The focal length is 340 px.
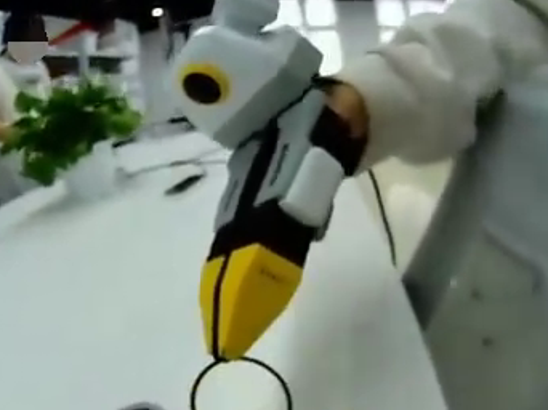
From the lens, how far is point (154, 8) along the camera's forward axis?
173.18 inches

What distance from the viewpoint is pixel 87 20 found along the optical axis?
10.776 feet

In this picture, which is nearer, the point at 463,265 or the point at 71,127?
the point at 463,265

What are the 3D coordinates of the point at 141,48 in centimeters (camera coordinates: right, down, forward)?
(-190.7, -241.6, 447.1)

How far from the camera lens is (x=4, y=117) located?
110.2 cm

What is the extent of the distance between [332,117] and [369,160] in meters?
0.08

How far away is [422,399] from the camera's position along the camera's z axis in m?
0.17

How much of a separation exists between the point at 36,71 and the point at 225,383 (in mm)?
1715

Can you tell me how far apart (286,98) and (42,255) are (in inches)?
18.70

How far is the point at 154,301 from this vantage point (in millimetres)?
295

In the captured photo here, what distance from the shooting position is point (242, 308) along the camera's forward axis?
12.7cm

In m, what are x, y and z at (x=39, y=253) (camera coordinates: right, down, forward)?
(-0.379, 0.063, 0.454)

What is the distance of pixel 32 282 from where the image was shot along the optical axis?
360 millimetres

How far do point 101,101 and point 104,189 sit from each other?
215mm

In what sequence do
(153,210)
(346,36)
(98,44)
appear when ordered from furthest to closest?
(346,36) > (98,44) > (153,210)

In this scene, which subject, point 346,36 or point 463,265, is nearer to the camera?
point 463,265

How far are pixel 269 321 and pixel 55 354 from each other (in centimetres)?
22.4

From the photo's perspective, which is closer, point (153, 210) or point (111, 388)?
point (111, 388)

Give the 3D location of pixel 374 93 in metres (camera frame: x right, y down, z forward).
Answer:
(0.065, -0.075, 0.211)

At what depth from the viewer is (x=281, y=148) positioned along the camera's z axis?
0.542 ft

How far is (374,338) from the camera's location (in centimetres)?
22.3

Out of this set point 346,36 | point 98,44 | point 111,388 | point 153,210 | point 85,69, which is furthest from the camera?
point 346,36
